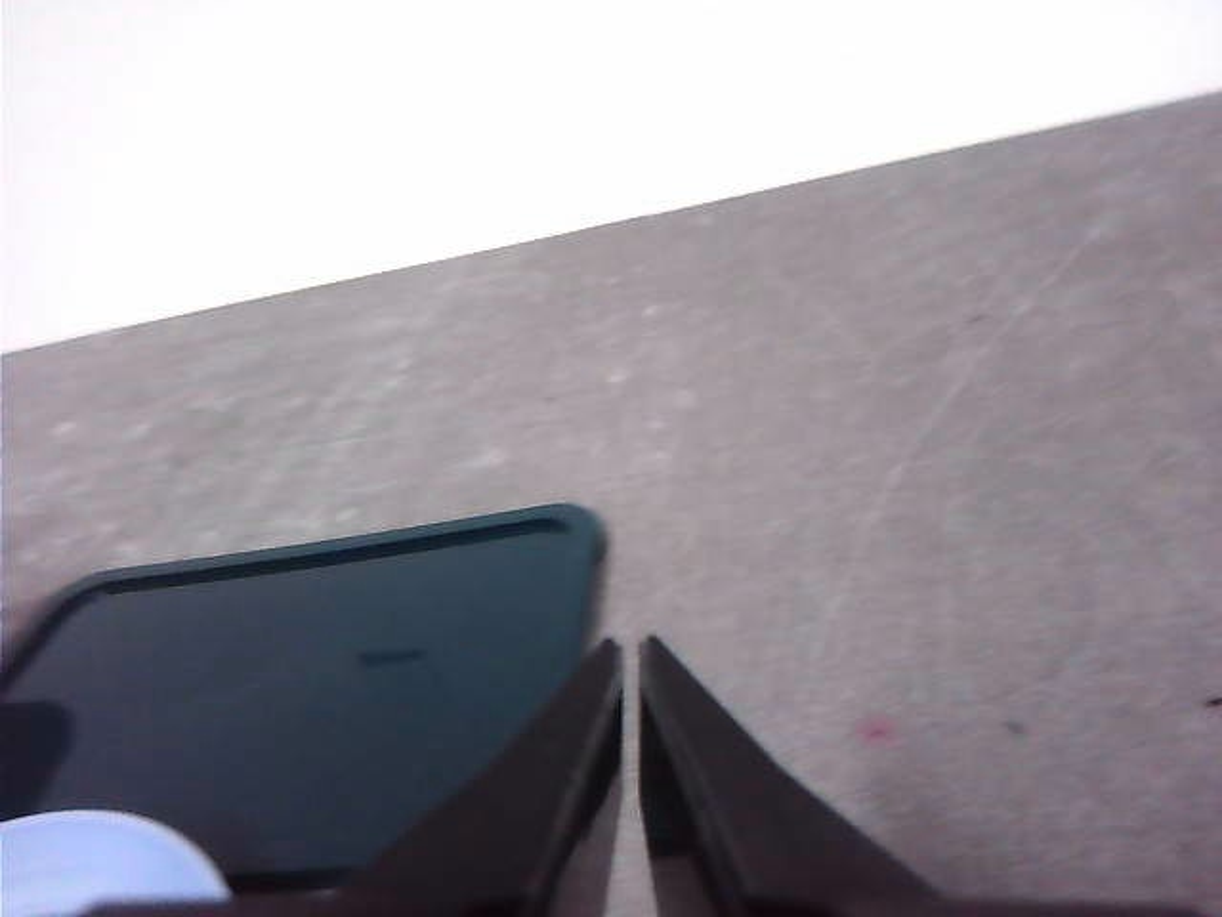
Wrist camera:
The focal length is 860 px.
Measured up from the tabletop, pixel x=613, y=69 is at 11.1 centimetres.
